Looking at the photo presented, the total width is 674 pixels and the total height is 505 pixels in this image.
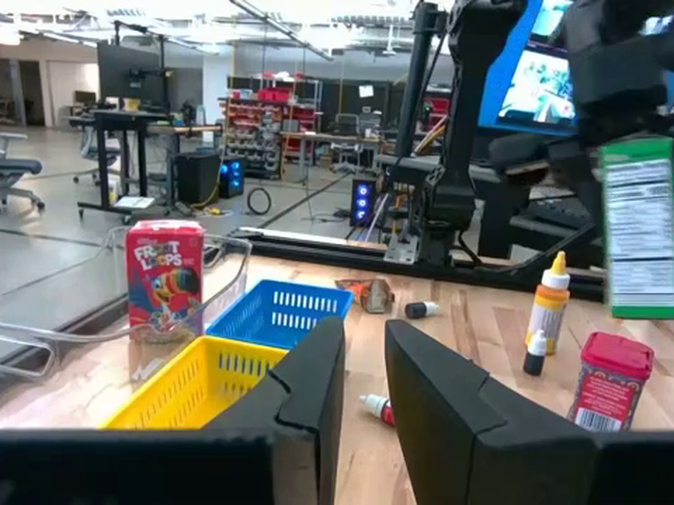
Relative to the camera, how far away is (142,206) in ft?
10.921

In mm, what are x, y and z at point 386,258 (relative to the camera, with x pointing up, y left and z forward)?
(-11, -86, 799)

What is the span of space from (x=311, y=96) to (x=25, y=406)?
13.379 ft

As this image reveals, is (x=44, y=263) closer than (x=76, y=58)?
Yes

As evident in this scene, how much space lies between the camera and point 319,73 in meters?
4.194

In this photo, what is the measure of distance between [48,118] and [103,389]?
197.50 inches

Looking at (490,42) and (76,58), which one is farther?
(76,58)

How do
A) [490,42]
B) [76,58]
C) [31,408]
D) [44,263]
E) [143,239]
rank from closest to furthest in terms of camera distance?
[31,408], [143,239], [490,42], [44,263], [76,58]

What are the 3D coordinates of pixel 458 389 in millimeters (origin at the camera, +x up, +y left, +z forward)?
(-21, -19, 70)

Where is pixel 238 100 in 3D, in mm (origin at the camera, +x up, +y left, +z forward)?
(1358, 885, 4037)

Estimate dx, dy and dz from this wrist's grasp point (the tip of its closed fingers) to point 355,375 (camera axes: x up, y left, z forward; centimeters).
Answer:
(-11.2, -1.3, 38.1)

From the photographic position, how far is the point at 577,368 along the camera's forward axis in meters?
0.547

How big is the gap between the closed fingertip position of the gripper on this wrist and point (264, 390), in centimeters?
4.4

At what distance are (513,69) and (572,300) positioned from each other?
1.887 feet

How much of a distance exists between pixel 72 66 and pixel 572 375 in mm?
5065

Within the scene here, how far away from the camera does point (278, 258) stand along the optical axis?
2.656 feet

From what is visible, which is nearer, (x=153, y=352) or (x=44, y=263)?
(x=153, y=352)

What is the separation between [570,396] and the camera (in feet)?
1.605

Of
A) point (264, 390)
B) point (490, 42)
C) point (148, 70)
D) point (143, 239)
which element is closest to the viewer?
point (264, 390)

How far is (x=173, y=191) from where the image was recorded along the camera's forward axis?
3585 mm

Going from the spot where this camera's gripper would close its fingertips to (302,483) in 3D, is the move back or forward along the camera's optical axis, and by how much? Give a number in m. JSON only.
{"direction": "back", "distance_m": 0.064}

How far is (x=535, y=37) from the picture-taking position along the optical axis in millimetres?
1014

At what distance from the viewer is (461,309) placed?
670 mm

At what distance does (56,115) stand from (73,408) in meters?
4.956

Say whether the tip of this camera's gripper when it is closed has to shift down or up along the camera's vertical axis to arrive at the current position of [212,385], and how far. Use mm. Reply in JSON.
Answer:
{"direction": "down", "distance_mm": 100}

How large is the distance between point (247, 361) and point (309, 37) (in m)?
4.176

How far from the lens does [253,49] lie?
13.476ft
